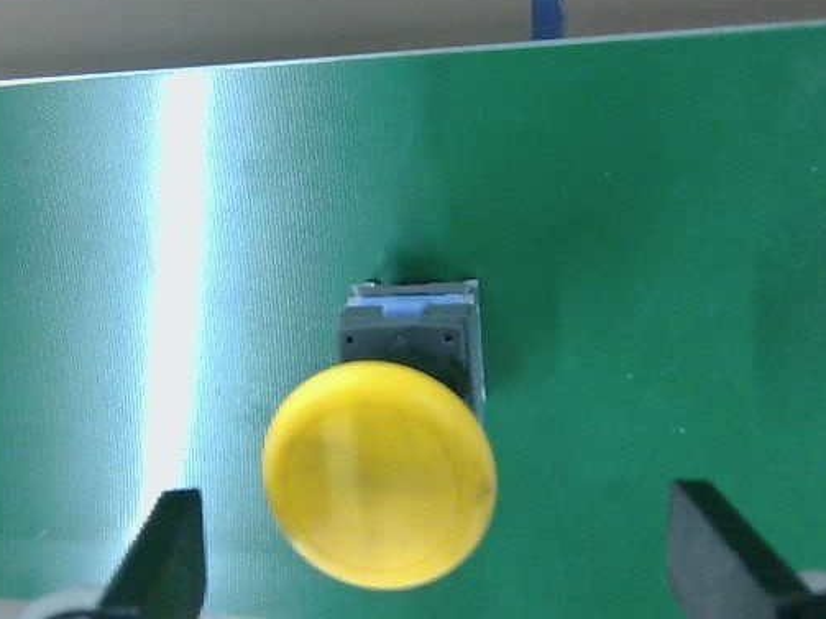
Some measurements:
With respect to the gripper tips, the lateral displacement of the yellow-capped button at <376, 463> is 1.1 centimetres to the left.
